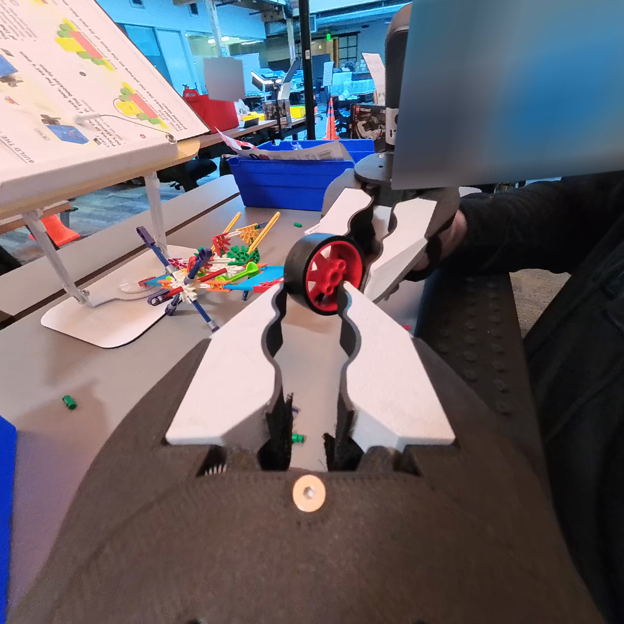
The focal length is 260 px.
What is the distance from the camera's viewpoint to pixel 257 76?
2632 mm

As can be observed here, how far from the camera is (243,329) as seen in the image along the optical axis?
9.8 centimetres

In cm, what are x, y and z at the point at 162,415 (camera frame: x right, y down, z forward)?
(-3.9, 2.7, 6.7)

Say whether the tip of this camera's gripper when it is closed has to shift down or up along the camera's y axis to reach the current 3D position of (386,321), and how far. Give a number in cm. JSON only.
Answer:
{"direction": "down", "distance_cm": 1.9}

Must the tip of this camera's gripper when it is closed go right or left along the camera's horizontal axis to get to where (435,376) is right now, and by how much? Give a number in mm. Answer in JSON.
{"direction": "right", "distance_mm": 37}

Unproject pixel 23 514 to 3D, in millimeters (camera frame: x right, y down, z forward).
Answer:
(-208, 147, 189)

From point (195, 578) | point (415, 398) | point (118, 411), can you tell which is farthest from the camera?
point (118, 411)

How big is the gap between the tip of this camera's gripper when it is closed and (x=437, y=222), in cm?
9.0

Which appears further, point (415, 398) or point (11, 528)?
point (11, 528)

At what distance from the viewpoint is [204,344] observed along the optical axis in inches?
3.56

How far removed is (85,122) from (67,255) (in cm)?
31.5

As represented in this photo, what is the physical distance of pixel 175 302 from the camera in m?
0.319

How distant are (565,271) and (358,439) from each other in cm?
43.2

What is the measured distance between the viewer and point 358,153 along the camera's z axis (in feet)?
2.106

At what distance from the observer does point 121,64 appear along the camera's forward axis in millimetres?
345

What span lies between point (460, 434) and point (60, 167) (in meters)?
0.362

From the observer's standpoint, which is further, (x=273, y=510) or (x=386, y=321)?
(x=386, y=321)

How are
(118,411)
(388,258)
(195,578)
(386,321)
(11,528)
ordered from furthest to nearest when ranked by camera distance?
(118,411), (11,528), (388,258), (386,321), (195,578)

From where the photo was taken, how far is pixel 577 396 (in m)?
0.197

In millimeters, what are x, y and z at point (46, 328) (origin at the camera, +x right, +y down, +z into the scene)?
(-349, 21, 344)

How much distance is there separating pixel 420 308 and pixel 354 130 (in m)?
1.963

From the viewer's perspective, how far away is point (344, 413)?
7.2 cm

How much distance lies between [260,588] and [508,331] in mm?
305

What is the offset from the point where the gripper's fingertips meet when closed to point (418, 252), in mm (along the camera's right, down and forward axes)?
(63, -20, 5)

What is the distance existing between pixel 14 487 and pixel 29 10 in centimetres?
49.6

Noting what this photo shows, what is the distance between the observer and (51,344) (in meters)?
0.320
